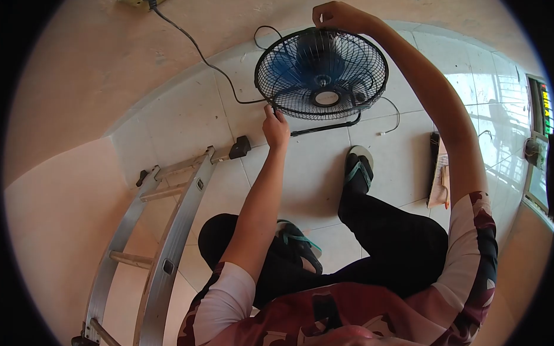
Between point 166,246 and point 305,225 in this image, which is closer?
point 166,246

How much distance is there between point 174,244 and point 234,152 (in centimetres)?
34.1

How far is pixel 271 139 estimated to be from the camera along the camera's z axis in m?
0.536

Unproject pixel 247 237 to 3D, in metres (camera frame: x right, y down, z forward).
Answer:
(-0.056, 0.121, 0.326)

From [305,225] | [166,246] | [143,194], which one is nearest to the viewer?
[166,246]

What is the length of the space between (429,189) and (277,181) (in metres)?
0.709

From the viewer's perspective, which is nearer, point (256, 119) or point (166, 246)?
point (166, 246)

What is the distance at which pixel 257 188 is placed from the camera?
16.38 inches

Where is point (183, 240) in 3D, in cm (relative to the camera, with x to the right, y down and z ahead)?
(-22.5, 16.0, 37.2)

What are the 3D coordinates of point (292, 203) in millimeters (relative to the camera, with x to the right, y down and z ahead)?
(59, 119, 704)

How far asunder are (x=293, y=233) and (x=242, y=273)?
1.512 feet

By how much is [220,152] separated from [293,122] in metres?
0.268

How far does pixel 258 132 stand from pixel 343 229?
0.542 meters

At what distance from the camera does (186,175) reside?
0.668 meters

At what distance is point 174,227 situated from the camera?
354mm

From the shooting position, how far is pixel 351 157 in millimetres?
583

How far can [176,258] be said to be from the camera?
0.331 meters

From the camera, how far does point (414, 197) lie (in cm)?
63.1

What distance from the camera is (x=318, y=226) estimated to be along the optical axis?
2.391 ft

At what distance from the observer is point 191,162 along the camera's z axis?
0.641 metres

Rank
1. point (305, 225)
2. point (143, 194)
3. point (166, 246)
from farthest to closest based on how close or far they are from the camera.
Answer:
point (305, 225)
point (143, 194)
point (166, 246)

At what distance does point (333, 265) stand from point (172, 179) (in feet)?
2.949
